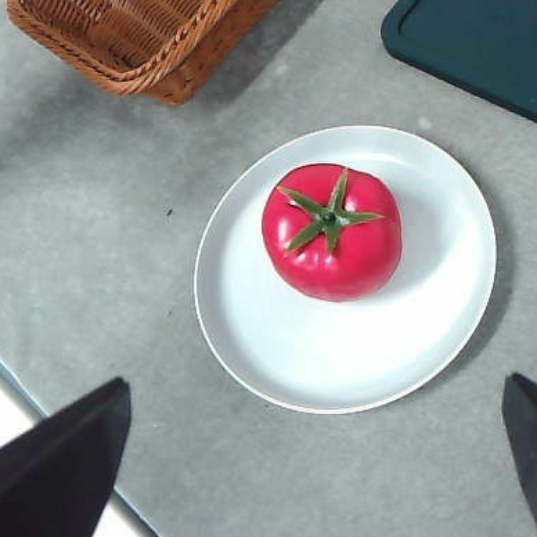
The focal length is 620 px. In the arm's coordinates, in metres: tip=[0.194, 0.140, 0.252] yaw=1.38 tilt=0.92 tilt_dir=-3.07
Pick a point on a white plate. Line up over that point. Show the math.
White plate: at (310, 355)
Spot straight below the gripper: (461, 518)
Gap right in the image: about -0.076 m
Gap up in the image: about 0.090 m
Image right, in the arm's axes = (cos(yaw), sin(yaw)) = (cos(1.38), sin(1.38)) = (0.190, 0.982)
Image up, in the arm's axes = (-sin(yaw), cos(yaw)) = (-0.982, 0.190)
Move = gap right * image right + gap up * image up = -0.076 * (0.190, 0.982) + 0.090 * (-0.982, 0.190) = (-0.103, -0.058) m
Goal = tip + move = (0.194, 0.140) + (-0.103, -0.058) = (0.091, 0.082) m
Length of the move = sqrt((-0.103)^2 + (-0.058)^2) = 0.118 m
Lined up before moving (within 0.02 m)? 0.118 >= 0.02, so no
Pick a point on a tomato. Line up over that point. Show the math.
Tomato: at (331, 220)
Spot straight below the gripper: (461, 518)
Gap right in the image: about -0.044 m
Gap up in the image: about 0.139 m
Image right, in the arm's axes = (cos(yaw), sin(yaw)) = (cos(1.38), sin(1.38)) = (0.190, 0.982)
Image up, in the arm's axes = (-sin(yaw), cos(yaw)) = (-0.982, 0.190)
Move = gap right * image right + gap up * image up = -0.044 * (0.190, 0.982) + 0.139 * (-0.982, 0.190) = (-0.145, -0.017) m
Goal = tip + move = (0.194, 0.140) + (-0.145, -0.017) = (0.049, 0.123) m
Length of the move = sqrt((-0.145)^2 + (-0.017)^2) = 0.146 m
Lined up before moving (within 0.02 m)? 0.146 >= 0.02, so no
